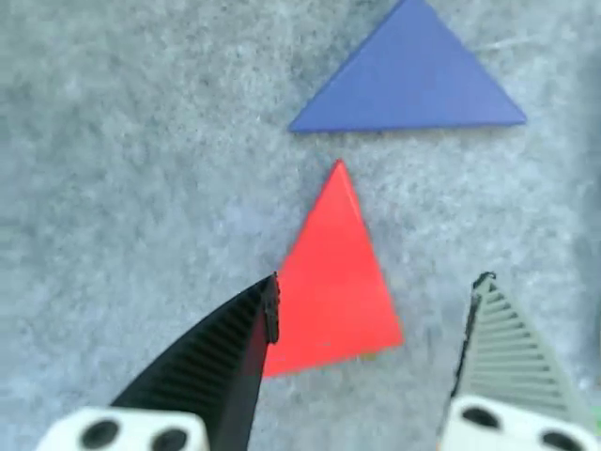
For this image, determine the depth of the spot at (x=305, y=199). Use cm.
13.6

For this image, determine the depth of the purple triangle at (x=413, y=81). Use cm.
11.1

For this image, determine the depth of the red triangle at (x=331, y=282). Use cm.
14.3

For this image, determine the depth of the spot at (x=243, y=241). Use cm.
14.2

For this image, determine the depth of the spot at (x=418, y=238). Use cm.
13.9

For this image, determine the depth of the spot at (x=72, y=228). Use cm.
14.4

